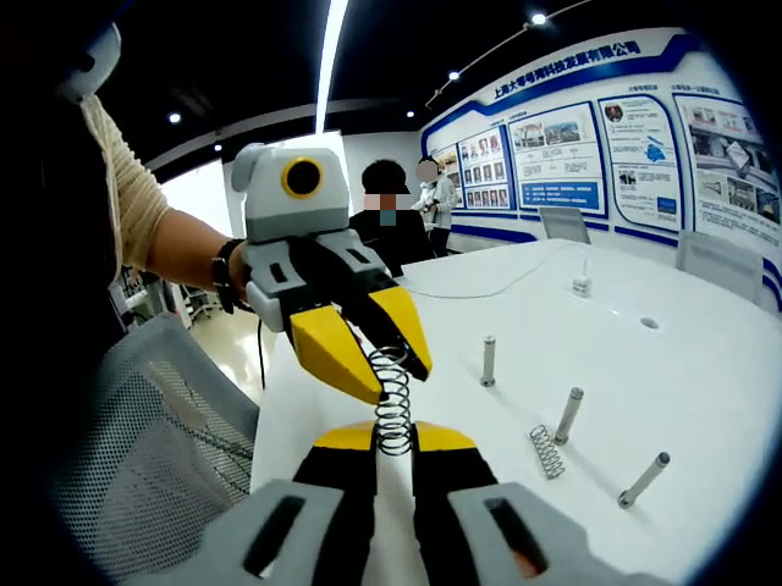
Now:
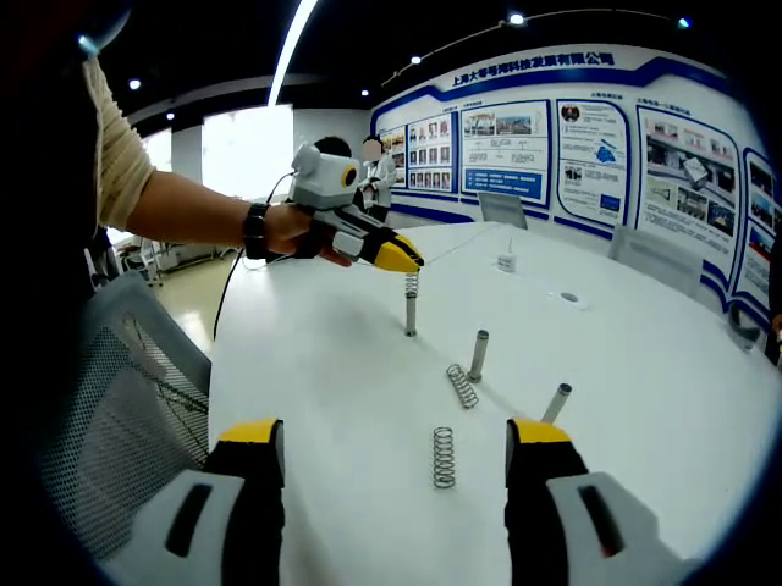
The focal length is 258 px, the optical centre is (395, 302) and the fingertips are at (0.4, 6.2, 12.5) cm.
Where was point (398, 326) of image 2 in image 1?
[474, 373]
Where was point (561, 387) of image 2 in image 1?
[659, 457]
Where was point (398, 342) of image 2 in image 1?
[474, 393]
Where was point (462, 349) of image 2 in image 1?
[544, 402]
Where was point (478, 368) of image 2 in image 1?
[566, 429]
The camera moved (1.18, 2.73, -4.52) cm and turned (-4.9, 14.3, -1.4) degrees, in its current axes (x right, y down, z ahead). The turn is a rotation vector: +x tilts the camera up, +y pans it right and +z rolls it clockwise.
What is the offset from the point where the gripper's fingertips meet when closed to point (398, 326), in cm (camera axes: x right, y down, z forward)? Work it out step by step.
Match in image 1: (474, 373)
Lens distortion: too large to triangulate
Estimated depth ≈ 35.2 cm
Right of the camera = (x − centre x) × depth ÷ focal length = (398 − 395) × 35.2 ÷ 258 = 0.4 cm
Down from the camera = (y − centre y) × depth ÷ focal length = (326 − 302) × 35.2 ÷ 258 = 3.3 cm
Offset = (right, down, depth) − fingertips = (0.4, 3.3, 35.2) − (0.4, 6.2, 12.5) = (0.0, -2.9, 22.7) cm
Between the fingers? no
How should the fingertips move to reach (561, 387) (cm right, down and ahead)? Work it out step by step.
Match in image 1: (659, 457)
Lens distortion: too large to triangulate
Estimated depth ≈ 16.0 cm
Right of the camera ≈ 12.7 cm
Down from the camera ≈ 6.6 cm
Offset = (right, down, depth) − fingertips = (12.7, 6.6, 16.0) − (0.4, 6.2, 12.5) = (12.3, 0.4, 3.5) cm
Between the fingers? no
